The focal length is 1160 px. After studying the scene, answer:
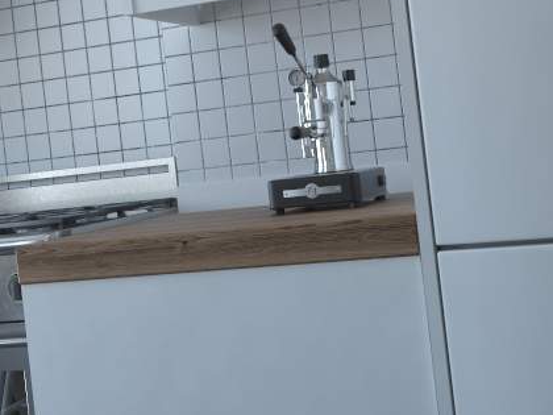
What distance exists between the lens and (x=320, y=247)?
2024mm

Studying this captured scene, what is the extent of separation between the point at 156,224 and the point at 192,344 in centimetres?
42

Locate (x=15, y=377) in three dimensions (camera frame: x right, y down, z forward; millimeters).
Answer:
(-555, 359, 2462)

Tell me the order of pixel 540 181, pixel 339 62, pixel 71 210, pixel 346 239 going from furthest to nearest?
pixel 71 210, pixel 339 62, pixel 346 239, pixel 540 181

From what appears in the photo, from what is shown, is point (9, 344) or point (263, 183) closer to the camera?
point (9, 344)

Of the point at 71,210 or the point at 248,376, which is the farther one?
the point at 71,210

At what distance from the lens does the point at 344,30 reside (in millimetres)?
2696

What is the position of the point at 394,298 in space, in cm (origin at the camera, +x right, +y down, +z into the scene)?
(20, 15, 200)

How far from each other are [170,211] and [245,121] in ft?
1.07

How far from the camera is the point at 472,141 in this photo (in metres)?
1.91

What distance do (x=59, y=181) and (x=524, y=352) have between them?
1594mm

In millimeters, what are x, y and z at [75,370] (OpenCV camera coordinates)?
(-381, 308, 2204)

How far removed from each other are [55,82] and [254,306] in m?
1.28

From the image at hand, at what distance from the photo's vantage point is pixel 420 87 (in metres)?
1.95

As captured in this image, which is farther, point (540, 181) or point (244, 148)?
point (244, 148)

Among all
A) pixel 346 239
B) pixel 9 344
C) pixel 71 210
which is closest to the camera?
pixel 346 239

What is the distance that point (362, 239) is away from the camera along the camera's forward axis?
6.56 ft

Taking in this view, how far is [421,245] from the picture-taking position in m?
1.97

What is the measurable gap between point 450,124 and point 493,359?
0.39m

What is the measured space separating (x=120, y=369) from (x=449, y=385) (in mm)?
612

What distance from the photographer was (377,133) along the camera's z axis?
106 inches

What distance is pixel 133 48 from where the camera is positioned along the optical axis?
119 inches

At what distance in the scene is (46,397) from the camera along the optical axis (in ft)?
7.31
